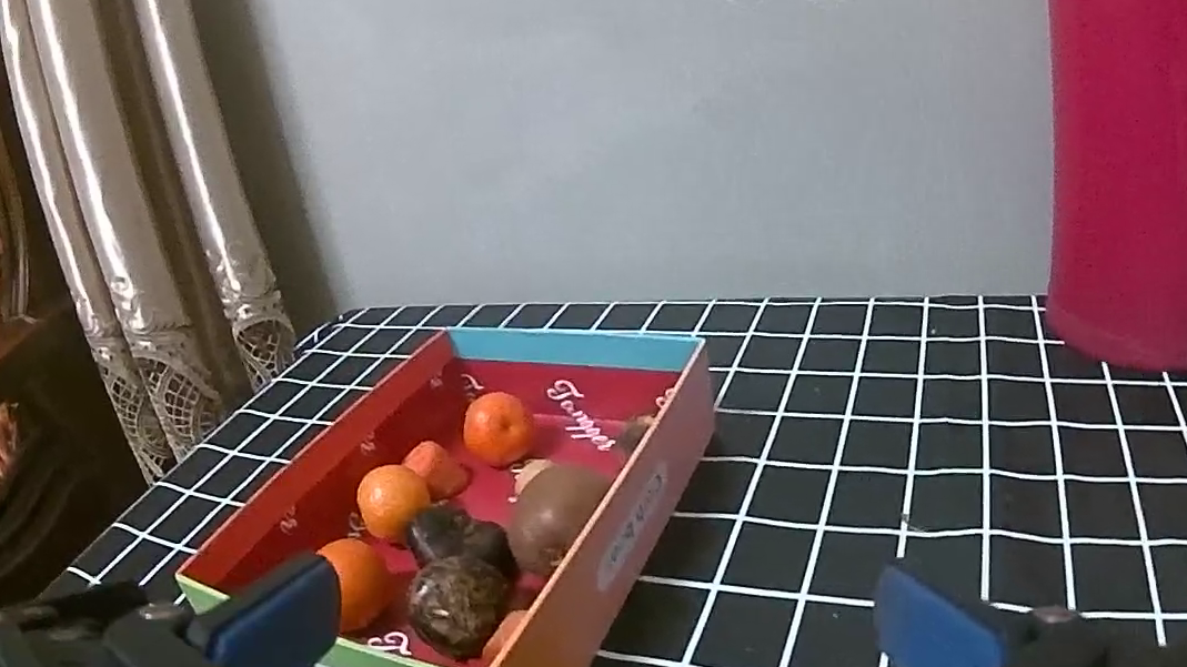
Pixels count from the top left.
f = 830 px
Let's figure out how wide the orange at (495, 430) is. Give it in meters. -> The orange at (495, 430) measures 0.038 meters across.
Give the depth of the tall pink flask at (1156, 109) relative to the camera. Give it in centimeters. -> From the lens, the tall pink flask at (1156, 109) is about 35.7 centimeters away.
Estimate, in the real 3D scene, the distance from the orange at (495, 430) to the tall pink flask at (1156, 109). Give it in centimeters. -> Taking depth into account, the orange at (495, 430) and the tall pink flask at (1156, 109) are 40.1 centimeters apart.
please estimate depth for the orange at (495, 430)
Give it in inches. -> From the lens, the orange at (495, 430) is about 17.3 inches away.
